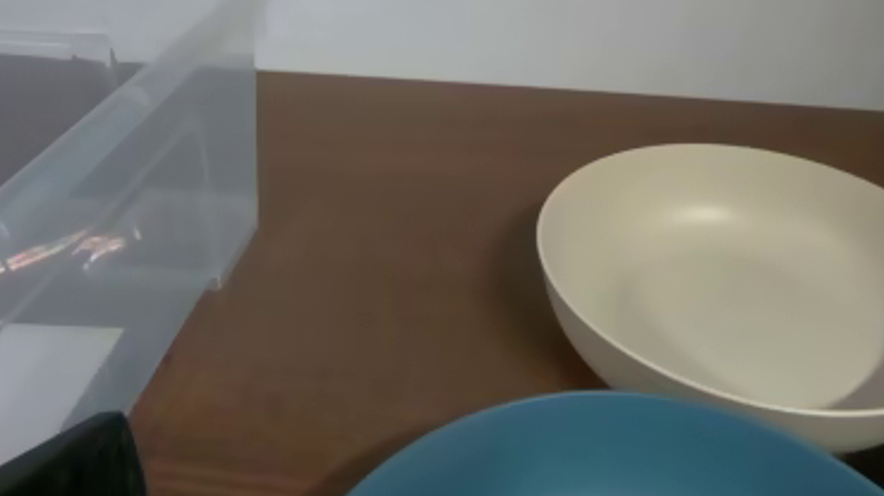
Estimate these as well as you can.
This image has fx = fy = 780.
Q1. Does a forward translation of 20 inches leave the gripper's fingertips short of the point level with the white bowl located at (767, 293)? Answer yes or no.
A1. No.

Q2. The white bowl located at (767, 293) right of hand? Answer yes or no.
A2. Yes.

